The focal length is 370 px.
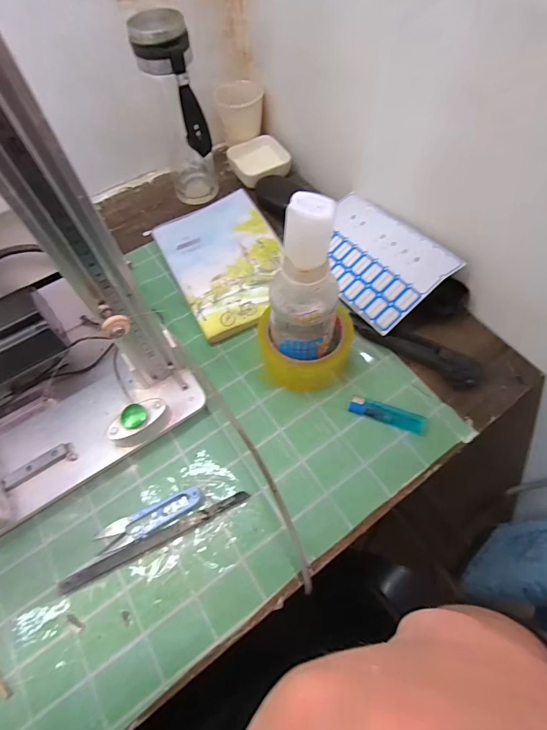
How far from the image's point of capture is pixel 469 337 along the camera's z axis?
0.430 meters

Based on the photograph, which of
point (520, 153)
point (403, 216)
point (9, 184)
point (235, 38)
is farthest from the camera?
point (235, 38)

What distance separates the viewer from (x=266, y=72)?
1.721 ft

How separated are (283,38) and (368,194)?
0.720ft

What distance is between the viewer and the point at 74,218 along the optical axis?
0.222 meters

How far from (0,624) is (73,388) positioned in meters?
0.211

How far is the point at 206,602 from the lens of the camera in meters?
0.320

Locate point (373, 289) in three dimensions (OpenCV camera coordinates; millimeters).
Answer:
(117, -89, 438)

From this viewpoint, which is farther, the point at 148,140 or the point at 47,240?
the point at 148,140

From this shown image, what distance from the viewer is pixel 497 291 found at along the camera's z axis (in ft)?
1.340

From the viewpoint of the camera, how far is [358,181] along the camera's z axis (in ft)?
1.624

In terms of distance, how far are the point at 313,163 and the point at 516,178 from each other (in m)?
0.310

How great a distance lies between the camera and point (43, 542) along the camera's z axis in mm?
346

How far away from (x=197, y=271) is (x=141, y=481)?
10.22 inches

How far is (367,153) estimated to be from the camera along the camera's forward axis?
0.456 metres

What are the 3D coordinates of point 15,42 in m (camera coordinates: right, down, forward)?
(-0.271, -0.338, 0.390)

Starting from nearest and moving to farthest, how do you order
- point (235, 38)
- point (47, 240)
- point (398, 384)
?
point (47, 240)
point (398, 384)
point (235, 38)

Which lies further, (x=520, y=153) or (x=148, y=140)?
(x=148, y=140)

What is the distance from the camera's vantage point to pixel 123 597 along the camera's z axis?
0.325 m

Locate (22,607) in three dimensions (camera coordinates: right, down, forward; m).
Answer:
(-0.215, 0.207, 0.321)

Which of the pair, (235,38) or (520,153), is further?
(235,38)

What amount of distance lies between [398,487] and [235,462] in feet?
0.524

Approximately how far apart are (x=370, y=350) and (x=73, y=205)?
0.315 meters
